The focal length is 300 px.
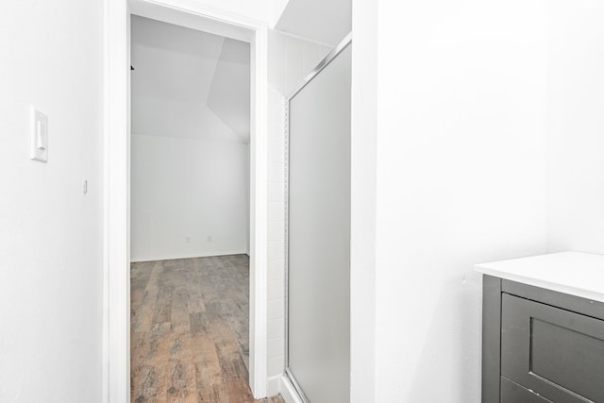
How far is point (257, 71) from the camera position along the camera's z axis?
1.67 m

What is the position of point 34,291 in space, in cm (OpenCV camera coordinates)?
(-58, 19, 64)

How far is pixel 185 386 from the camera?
69.4 inches

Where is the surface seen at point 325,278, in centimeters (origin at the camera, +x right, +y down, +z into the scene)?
(10, 35, 134)

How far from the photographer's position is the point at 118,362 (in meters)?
1.38

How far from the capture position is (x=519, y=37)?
0.99 metres

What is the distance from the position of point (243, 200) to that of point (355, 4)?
17.1ft

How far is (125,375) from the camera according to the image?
1.40 meters

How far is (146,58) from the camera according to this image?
320 cm

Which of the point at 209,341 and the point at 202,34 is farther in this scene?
the point at 202,34

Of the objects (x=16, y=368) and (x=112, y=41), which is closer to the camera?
(x=16, y=368)

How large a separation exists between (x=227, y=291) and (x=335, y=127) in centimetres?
290

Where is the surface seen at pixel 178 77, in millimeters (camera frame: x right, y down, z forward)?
(-1532, -1538, 3689)

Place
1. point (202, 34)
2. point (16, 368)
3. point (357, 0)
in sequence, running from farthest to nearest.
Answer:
point (202, 34) → point (357, 0) → point (16, 368)

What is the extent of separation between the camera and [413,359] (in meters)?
0.85

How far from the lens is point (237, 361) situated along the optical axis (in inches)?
80.2

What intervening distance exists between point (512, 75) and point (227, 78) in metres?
3.32

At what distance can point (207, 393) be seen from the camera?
5.62 ft

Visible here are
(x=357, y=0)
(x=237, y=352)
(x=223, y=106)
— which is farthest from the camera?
(x=223, y=106)

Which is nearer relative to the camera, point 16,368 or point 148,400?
point 16,368

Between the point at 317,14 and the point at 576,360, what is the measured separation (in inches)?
66.7

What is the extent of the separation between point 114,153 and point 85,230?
46 centimetres

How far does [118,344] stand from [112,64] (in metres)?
1.29
